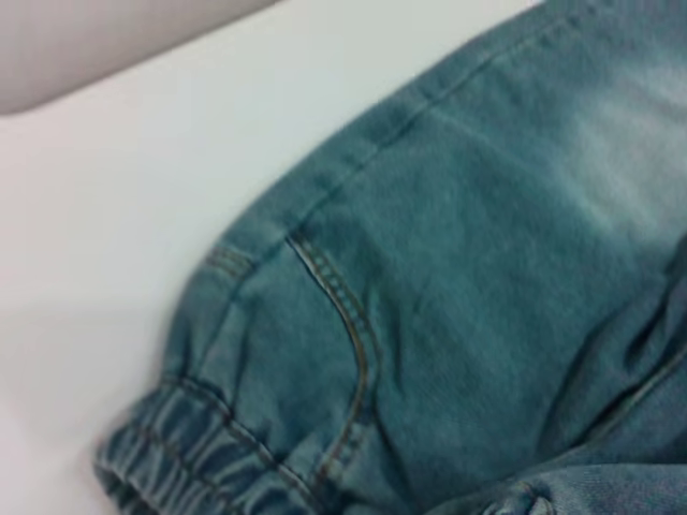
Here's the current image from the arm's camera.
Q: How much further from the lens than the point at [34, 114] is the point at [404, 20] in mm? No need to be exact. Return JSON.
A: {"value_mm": 66}
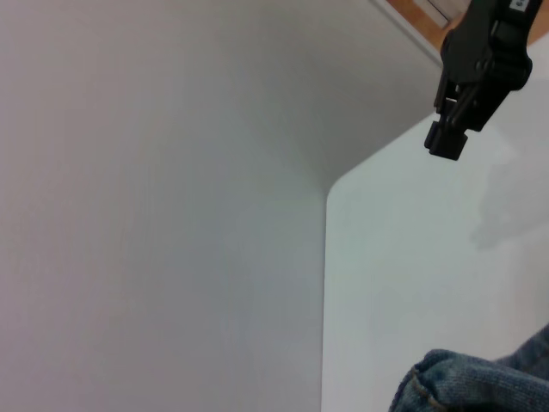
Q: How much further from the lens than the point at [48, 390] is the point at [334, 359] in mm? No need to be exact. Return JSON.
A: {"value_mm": 158}
